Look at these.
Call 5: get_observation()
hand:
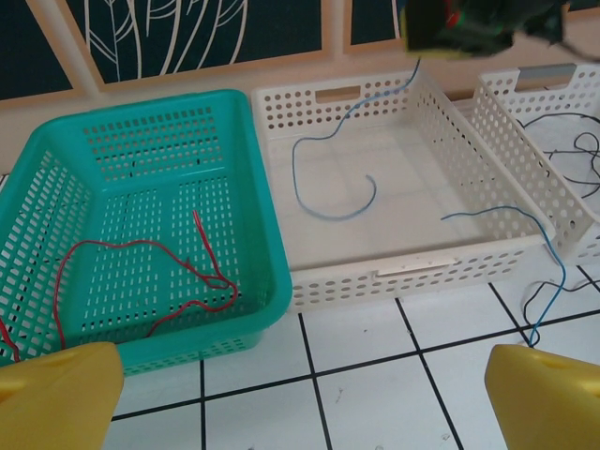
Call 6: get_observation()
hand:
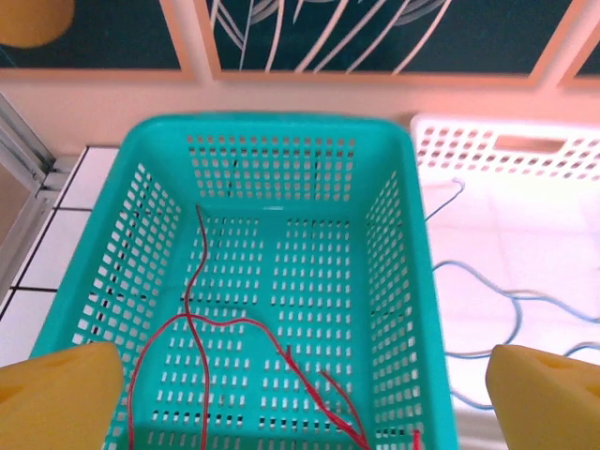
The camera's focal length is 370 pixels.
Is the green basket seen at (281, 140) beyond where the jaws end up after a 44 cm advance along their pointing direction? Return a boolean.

False

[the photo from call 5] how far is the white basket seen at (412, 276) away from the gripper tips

26.4 cm

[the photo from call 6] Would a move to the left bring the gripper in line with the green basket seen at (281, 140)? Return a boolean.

True

